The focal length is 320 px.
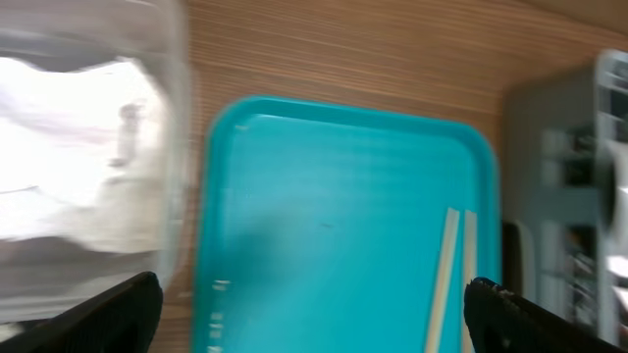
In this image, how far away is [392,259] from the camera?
1.050 feet

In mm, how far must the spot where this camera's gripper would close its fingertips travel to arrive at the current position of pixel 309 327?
220

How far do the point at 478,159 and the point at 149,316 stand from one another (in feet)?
1.183

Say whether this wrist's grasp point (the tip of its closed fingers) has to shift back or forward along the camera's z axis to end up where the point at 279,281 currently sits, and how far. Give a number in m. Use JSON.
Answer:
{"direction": "forward", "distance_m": 0.191}

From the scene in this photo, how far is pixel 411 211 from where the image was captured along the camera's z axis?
1.091 ft

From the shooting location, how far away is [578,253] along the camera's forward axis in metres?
0.290

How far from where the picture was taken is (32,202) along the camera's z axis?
0.225m

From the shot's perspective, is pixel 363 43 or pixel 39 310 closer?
pixel 39 310

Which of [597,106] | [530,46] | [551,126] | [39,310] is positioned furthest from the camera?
[530,46]

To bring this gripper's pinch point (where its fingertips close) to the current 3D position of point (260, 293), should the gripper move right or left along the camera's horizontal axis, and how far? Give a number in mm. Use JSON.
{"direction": "left", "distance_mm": 47}

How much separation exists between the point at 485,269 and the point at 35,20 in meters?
0.461

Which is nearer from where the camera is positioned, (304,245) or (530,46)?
(304,245)

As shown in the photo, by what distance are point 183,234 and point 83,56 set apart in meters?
0.163

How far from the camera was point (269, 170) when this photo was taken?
29.6cm

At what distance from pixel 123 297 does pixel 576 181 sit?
0.370 meters

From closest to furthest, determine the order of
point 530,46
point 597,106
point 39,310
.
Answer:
point 39,310 < point 597,106 < point 530,46

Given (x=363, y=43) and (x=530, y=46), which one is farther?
(x=530, y=46)

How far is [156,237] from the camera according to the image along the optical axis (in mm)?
253

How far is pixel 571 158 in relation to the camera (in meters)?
0.306

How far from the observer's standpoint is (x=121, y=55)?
254 mm

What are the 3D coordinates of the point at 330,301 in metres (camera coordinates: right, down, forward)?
(0.014, 0.116, 0.297)

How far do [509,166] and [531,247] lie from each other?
0.311 feet

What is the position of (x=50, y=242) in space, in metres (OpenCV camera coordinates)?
(-0.200, 0.049, 0.239)

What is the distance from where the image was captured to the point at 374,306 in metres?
0.309

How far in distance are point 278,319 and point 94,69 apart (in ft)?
0.835

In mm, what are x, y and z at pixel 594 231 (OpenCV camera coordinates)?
(248, 48, 280)

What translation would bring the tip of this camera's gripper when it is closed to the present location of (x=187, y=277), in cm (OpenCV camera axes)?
(-10.6, 5.1, 17.2)
